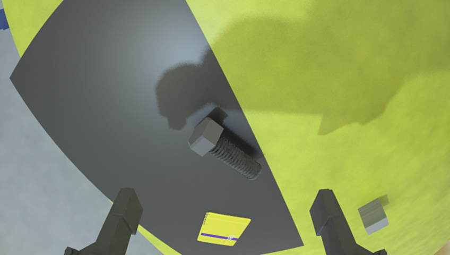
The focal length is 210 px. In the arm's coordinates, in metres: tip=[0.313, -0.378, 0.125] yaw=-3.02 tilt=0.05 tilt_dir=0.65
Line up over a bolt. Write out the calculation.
Bolt: pixel (223, 149)
Going straight down, the gripper lands at: (229, 151)
Offset right in the picture ≈ -0.005 m
Offset up in the picture ≈ 0.004 m
Picture right, in the arm's axes = (cos(yaw), sin(yaw)) = (cos(-3.02), sin(-3.02)) = (-0.993, -0.121)
Picture up, in the arm's axes = (-sin(yaw), cos(yaw)) = (0.121, -0.993)
Move = offset right * picture right + offset up * picture up = -0.005 * (-0.993, -0.121) + 0.004 * (0.121, -0.993) = (0.005, -0.003) m
Target = tip + move = (0.313, -0.378) + (0.005, -0.003) = (0.318, -0.381) m
Distance to move = sqrt(0.005^2 + (-0.003)^2) = 0.006 m
Lined up before the move (within 0.02 m)? 0.006 < 0.02, so yes
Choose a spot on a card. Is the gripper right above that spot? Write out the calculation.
Card: pixel (222, 228)
Going straight down, the gripper lands at: (229, 151)
Offset right in the picture ≈ -0.007 m
Offset up in the picture ≈ -0.148 m
Picture right, in the arm's axes = (cos(yaw), sin(yaw)) = (cos(-3.02), sin(-3.02)) = (-0.993, -0.121)
Picture up, in the arm's axes = (-sin(yaw), cos(yaw)) = (0.121, -0.993)
Move = offset right * picture right + offset up * picture up = -0.007 * (-0.993, -0.121) + (-0.148) * (0.121, -0.993) = (-0.011, 0.148) m
Target = tip + move = (0.313, -0.378) + (-0.011, 0.148) = (0.302, -0.230) m
Distance to move = sqrt((-0.011)^2 + 0.148^2) = 0.148 m
Lined up (within 0.02 m)? 0.148 >= 0.02, so no
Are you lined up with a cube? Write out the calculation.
Cube: pixel (373, 216)
Going straight down, the gripper lands at: (229, 151)
Offset right in the picture ≈ 0.180 m
Offset up in the picture ≈ -0.103 m
Picture right, in the arm's axes = (cos(yaw), sin(yaw)) = (cos(-3.02), sin(-3.02)) = (-0.993, -0.121)
Picture up, in the arm's axes = (-sin(yaw), cos(yaw)) = (0.121, -0.993)
Move = offset right * picture right + offset up * picture up = 0.180 * (-0.993, -0.121) + (-0.103) * (0.121, -0.993) = (-0.191, 0.080) m
Target = tip + move = (0.313, -0.378) + (-0.191, 0.080) = (0.122, -0.298) m
Distance to move = sqrt((-0.191)^2 + 0.080^2) = 0.207 m
Lined up (within 0.02 m)? 0.207 >= 0.02, so no
